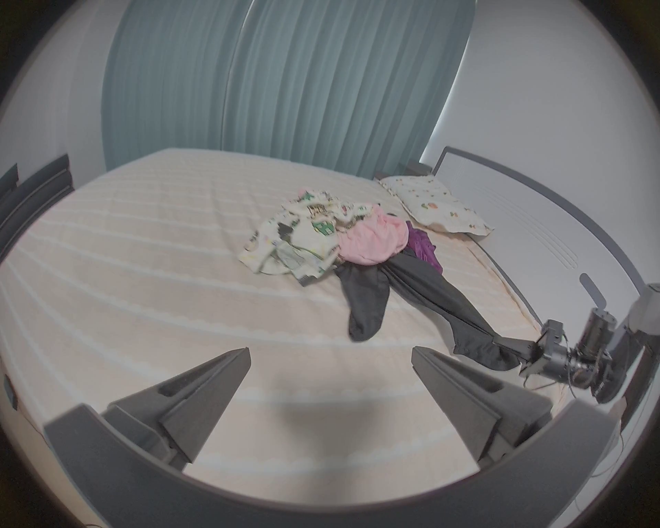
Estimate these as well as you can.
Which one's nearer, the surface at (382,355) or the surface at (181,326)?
surface at (181,326)

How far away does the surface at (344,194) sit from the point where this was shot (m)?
0.763

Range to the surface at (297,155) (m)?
1.335

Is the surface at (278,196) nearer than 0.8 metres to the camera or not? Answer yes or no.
Yes.

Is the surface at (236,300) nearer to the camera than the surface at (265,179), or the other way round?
surface at (236,300)

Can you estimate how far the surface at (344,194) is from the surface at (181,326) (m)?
0.745

